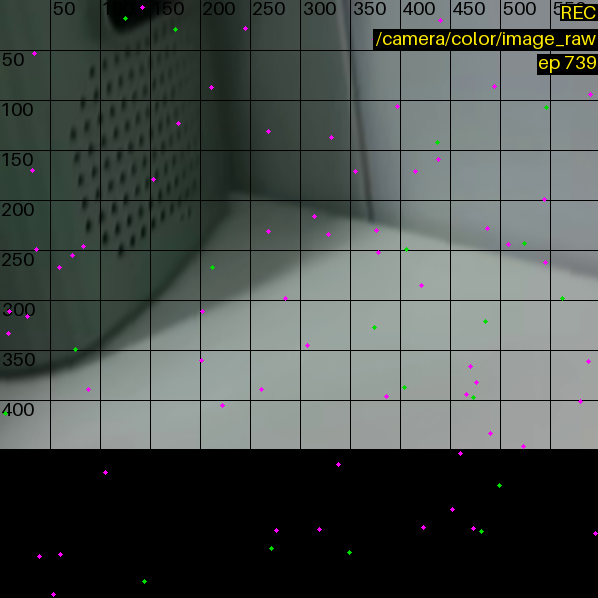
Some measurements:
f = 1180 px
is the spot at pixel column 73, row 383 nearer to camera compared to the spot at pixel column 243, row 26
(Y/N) Y
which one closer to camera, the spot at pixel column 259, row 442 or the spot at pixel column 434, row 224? the spot at pixel column 259, row 442
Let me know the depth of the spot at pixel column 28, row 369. 50.4 cm
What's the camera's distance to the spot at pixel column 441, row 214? 58.4 cm
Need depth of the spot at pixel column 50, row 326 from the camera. 49.8 cm
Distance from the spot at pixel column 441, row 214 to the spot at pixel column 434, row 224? 0.8 cm
